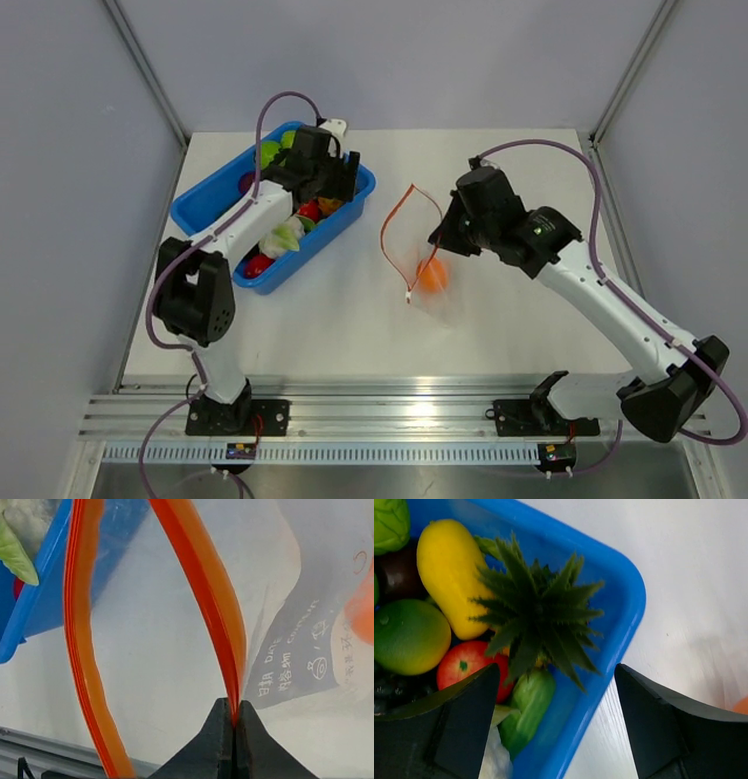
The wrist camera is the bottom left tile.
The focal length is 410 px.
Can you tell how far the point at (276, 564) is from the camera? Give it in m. ~0.380 metres
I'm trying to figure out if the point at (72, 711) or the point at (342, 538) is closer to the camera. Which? the point at (342, 538)
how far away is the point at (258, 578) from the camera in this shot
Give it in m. ~0.393 metres
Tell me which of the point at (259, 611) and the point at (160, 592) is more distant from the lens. the point at (160, 592)
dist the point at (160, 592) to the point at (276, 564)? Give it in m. ~0.142 metres
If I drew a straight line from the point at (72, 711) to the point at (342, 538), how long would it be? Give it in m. ~0.426 metres
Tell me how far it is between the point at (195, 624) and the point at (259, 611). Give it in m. ~0.079 metres
